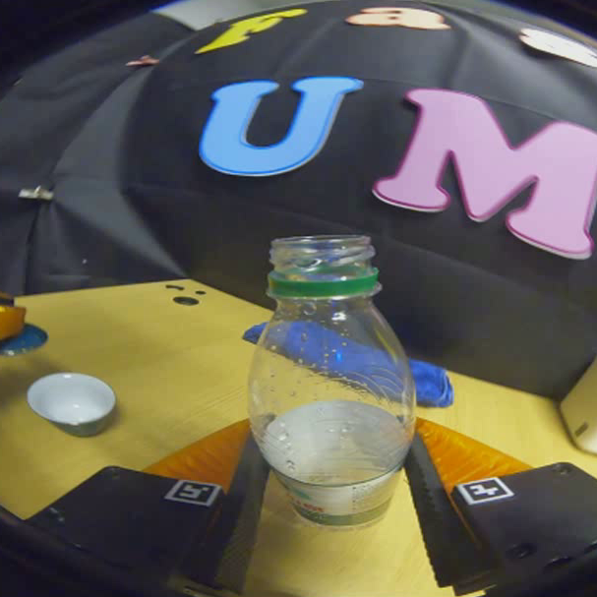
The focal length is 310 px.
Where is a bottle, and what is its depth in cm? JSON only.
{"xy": [329, 371], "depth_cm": 9.0}
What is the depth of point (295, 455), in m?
0.095
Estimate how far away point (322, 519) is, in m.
0.112
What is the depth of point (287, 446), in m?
0.095
